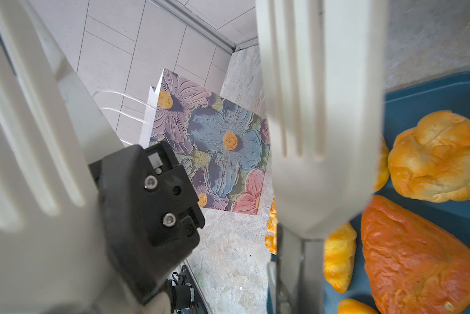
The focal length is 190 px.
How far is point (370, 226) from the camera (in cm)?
24.2
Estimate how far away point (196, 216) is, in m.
0.14
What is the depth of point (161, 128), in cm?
32.8
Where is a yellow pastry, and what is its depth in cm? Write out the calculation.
Position in the image: (448, 160)
Endpoints: (448, 110), (448, 200)
Apparent size = 200 − 110 = 90 px
Actual size ≈ 8.8 cm
Depth = focal length × actual size ÷ apparent size = 190 × 8.8 ÷ 90 = 18.6 cm
